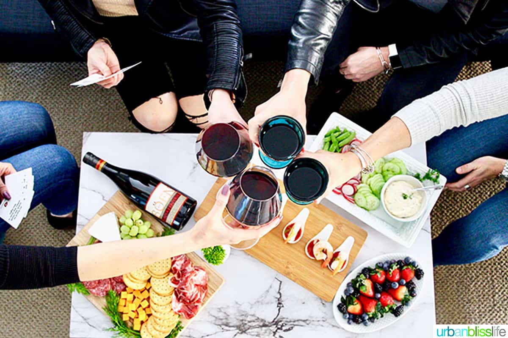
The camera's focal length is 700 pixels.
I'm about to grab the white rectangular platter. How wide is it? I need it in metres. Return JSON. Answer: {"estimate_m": 0.19}
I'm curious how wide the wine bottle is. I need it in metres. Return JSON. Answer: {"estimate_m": 0.08}
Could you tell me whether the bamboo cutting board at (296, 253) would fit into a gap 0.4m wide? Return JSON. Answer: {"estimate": true}
